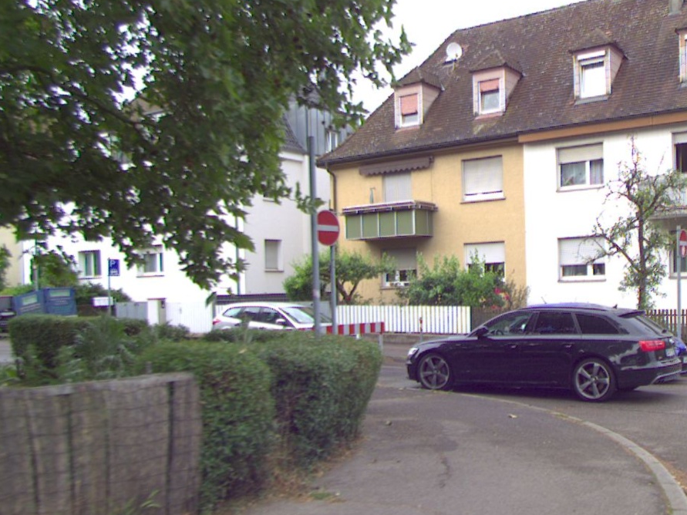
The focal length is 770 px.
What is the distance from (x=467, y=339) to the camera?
501 inches

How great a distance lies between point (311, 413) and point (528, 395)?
269 inches

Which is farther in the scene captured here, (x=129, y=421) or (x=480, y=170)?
(x=480, y=170)

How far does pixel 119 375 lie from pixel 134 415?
0.82ft

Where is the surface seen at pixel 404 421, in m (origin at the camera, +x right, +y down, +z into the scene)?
(0.70, 1.80, 8.66)

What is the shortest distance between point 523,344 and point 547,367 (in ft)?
1.85

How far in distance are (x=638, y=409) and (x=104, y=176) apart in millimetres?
7479

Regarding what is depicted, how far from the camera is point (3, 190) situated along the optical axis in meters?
6.79

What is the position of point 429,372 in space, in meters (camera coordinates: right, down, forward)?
(1.50, 1.94, 13.28)

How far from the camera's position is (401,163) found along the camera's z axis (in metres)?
28.4

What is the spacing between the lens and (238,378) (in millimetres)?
4999

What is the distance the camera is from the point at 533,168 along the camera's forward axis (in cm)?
2505

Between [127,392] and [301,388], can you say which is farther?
[301,388]

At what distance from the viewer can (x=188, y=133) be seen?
20.0ft

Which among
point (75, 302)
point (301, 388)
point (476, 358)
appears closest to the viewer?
point (301, 388)

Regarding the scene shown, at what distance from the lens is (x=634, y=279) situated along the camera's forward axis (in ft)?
66.2

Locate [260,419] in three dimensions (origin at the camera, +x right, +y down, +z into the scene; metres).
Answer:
(-0.55, 1.06, 5.29)

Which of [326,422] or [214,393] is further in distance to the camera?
[326,422]

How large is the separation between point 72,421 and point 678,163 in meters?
21.4

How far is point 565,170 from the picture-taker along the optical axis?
24807mm

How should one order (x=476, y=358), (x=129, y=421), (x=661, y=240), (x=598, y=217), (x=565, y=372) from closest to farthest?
(x=129, y=421) → (x=565, y=372) → (x=476, y=358) → (x=661, y=240) → (x=598, y=217)

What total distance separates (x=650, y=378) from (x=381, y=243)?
18.7 m

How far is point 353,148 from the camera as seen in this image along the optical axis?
30179 millimetres
